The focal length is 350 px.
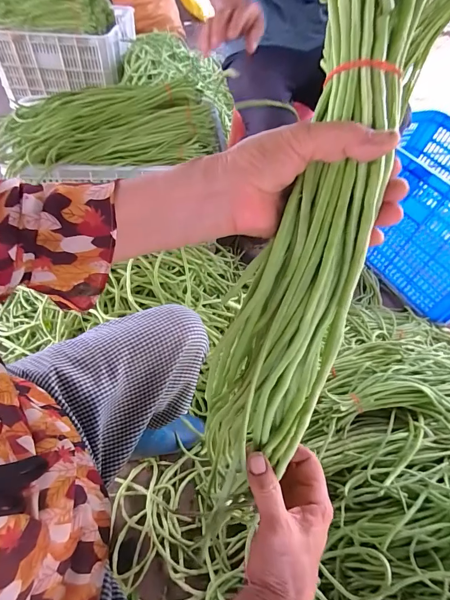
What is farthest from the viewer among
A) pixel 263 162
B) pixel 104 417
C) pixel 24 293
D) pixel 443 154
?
pixel 443 154

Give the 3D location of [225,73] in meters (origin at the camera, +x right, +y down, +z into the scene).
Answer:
(-0.008, -0.624, 1.065)

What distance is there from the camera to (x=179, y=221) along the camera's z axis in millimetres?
272

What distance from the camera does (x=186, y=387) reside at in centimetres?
48.6

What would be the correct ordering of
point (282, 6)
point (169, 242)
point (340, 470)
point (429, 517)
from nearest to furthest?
1. point (169, 242)
2. point (429, 517)
3. point (340, 470)
4. point (282, 6)

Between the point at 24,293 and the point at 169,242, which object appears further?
the point at 24,293

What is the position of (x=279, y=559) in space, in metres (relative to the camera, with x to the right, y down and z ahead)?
(0.040, 0.192, 0.241)

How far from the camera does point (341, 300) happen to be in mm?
258

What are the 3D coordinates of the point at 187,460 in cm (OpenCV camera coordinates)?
(-8.6, 36.3, 73.6)

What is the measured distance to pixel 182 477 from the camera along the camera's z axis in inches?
28.03

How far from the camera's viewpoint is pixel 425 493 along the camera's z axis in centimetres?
57.5

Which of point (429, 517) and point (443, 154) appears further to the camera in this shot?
point (443, 154)

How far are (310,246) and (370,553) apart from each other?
541 millimetres

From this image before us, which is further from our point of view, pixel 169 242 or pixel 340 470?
pixel 340 470

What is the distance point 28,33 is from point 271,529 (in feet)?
6.253

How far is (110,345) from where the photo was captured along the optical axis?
438 millimetres

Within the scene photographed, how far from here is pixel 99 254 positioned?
0.291 meters

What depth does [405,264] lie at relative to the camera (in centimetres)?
114.5

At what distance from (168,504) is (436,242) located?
98.5cm

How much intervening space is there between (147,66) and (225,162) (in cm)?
154.0

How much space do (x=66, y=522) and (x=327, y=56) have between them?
0.393 metres

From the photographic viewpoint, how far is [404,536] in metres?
0.527

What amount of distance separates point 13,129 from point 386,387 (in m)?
1.039
